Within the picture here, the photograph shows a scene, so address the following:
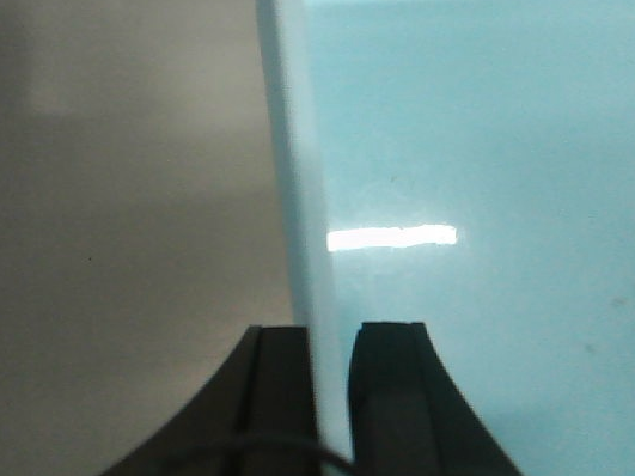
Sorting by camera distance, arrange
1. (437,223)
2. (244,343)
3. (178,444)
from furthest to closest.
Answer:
(437,223) > (244,343) > (178,444)

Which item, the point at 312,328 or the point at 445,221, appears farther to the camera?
the point at 445,221

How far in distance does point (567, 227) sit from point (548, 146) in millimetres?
27

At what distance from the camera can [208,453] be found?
7.3 cm

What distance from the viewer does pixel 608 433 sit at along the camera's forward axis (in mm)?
175

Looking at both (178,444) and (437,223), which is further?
(437,223)

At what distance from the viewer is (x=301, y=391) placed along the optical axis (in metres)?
0.087

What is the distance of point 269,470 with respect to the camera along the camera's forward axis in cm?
7.4

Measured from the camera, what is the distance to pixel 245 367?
3.66 inches

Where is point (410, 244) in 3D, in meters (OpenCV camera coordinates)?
(0.028, 0.002, 0.176)

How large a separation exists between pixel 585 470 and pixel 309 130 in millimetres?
136

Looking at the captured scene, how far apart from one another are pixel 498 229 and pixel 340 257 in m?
0.048

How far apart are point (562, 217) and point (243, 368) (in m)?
0.130

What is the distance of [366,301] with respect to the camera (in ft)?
0.582

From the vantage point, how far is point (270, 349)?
0.317 feet

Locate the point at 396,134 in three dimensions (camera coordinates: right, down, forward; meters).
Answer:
(0.024, -0.032, 0.179)

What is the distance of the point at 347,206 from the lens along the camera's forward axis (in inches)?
7.15
